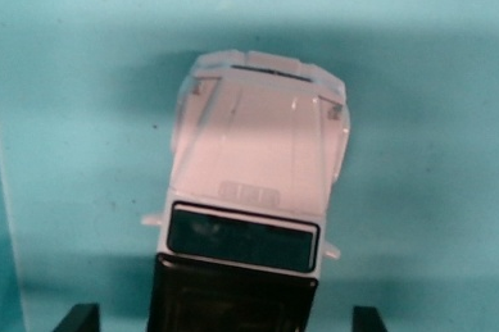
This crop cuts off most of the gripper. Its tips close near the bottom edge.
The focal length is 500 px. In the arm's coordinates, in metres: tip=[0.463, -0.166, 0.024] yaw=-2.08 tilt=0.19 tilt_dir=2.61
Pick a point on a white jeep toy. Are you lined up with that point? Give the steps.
White jeep toy: at (253, 218)
Where the gripper would land: (229, 324)
Offset right in the image ≈ 0.009 m
Offset up in the image ≈ 0.049 m
Image right, in the arm's axes = (cos(yaw), sin(yaw)) = (cos(-2.08), sin(-2.08)) = (-0.487, -0.873)
Image up, in the arm's axes = (-sin(yaw), cos(yaw)) = (0.873, -0.487)
Move = offset right · image right + offset up · image up = 0.009 · (-0.487, -0.873) + 0.049 · (0.873, -0.487) = (0.038, -0.032) m
Target = tip + move = (0.463, -0.166) + (0.038, -0.032) = (0.501, -0.198) m
Distance to move = √(0.038² + (-0.032)²) = 0.050 m
Lined up (within 0.02 m)? 0.050 ≥ 0.02, so no
